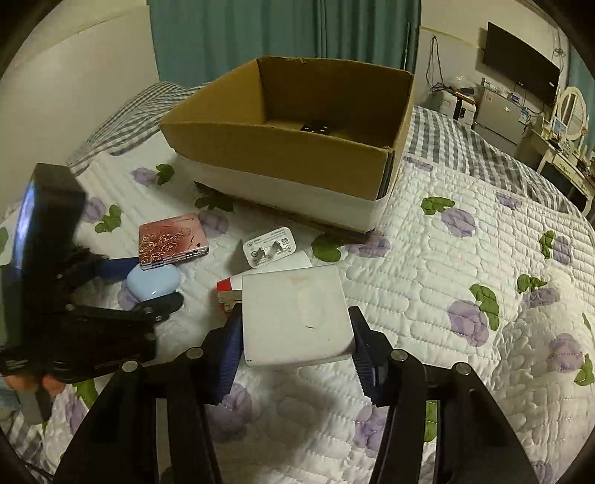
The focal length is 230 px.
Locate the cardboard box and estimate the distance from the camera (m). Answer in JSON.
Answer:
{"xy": [297, 149], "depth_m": 0.142}

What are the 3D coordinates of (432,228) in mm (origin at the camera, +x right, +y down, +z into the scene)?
(137, -22, 203)

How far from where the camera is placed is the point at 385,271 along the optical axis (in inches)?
7.17

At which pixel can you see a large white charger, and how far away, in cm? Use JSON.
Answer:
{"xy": [297, 316], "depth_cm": 10.3}

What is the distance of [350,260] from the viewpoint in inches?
7.67

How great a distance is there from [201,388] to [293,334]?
0.05 metres

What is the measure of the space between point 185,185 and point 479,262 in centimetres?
35.0

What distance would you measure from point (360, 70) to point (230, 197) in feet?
0.74

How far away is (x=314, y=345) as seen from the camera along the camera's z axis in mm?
96

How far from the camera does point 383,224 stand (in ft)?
0.70

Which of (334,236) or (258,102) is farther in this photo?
(258,102)

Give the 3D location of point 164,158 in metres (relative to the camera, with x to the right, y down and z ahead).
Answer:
(-0.200, -0.138, 0.285)

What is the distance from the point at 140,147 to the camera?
286 mm

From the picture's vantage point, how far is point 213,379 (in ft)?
0.21

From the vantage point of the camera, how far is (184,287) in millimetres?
191

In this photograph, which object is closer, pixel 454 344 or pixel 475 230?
pixel 454 344

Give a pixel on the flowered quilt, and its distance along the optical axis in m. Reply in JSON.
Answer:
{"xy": [465, 261], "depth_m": 0.178}

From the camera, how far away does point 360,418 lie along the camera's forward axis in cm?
11.5

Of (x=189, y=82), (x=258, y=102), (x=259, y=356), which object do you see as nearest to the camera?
(x=259, y=356)

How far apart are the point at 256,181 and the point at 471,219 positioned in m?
0.23
